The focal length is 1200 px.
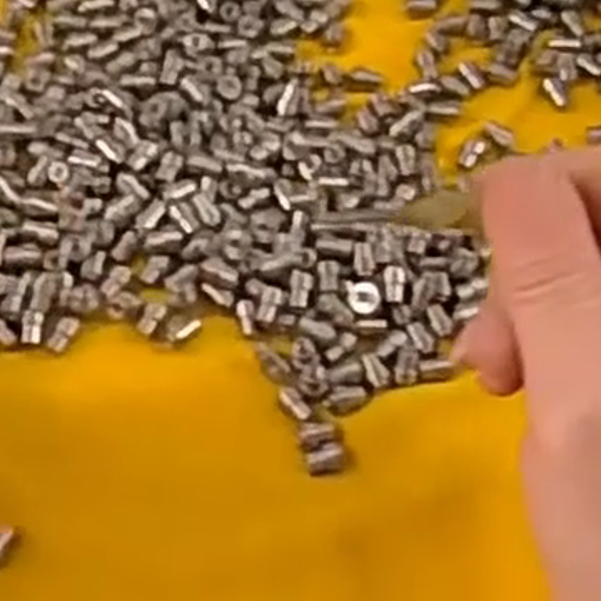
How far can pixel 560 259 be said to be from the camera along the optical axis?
0.740 ft

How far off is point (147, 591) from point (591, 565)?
11.6cm

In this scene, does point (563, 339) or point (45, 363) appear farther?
point (45, 363)

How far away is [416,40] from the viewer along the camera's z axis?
1.258 ft

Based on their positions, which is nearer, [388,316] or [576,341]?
[576,341]

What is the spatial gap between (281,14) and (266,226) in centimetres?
8.4

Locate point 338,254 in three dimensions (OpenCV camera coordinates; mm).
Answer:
(10, -13, 334)

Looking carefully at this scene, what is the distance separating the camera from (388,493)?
0.309 m

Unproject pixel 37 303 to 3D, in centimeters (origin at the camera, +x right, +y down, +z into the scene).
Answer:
(-7.0, 0.1, 32.1)

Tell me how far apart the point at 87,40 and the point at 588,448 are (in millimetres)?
220

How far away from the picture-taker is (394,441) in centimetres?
31.5

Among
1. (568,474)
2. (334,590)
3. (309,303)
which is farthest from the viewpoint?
(309,303)

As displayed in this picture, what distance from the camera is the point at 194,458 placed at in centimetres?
30.8

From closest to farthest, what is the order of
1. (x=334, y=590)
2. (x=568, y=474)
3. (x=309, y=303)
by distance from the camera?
(x=568, y=474) < (x=334, y=590) < (x=309, y=303)

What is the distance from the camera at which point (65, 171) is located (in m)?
0.341

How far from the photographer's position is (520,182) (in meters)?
0.229

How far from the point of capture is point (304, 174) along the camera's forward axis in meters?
0.349

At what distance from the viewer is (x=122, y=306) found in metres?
0.324

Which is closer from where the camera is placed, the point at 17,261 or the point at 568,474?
the point at 568,474

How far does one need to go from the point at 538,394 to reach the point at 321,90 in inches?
6.72

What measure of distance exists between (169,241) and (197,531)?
80 millimetres

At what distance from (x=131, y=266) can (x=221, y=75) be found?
0.069 m

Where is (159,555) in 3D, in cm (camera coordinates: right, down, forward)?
(-3.4, 6.1, 29.5)
